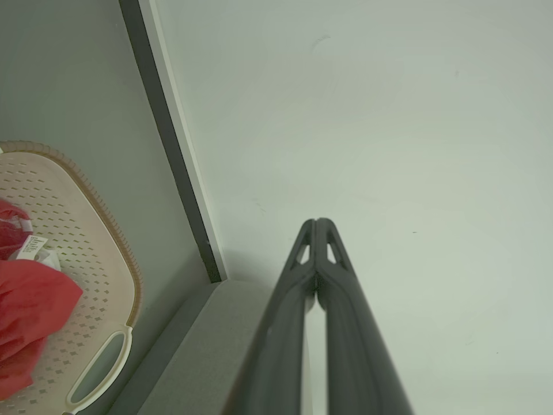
<question>how far away is the point at (304, 211) from the camera in this shot
(in centimetres) Use a full sentence.</question>
<answer>The point at (304, 211) appears at a camera distance of 62 cm.</answer>
<question>Work out how far the point at (356, 79) is from the camera's viewpoint. (in centimetres) Use a full sentence.</question>
<answer>As far as I can tell, the point at (356, 79) is 46 cm from the camera.</answer>
<question>Who's closer to the camera, the point at (68, 252) or the point at (208, 61)? Use a full sentence.</question>
<answer>For the point at (68, 252) versus the point at (208, 61), closer to the camera is the point at (68, 252).</answer>
<question>Which is further into the scene, the point at (489, 217) or the point at (46, 184)? Use a full sentence.</question>
<answer>Comparing the point at (46, 184) and the point at (489, 217), the more distant object is the point at (489, 217).</answer>
<question>Depth estimate for the point at (174, 285), please. (in centimetres) Use a full sentence.</question>
<answer>The distance from the camera to the point at (174, 285) is 68 cm.</answer>
<question>What is the distance between the point at (68, 252) and the point at (489, 217), measured point to point in centimetres? Use a full sentence.</question>
<answer>In the real scene, the point at (68, 252) and the point at (489, 217) are separated by 68 cm, point to point.</answer>
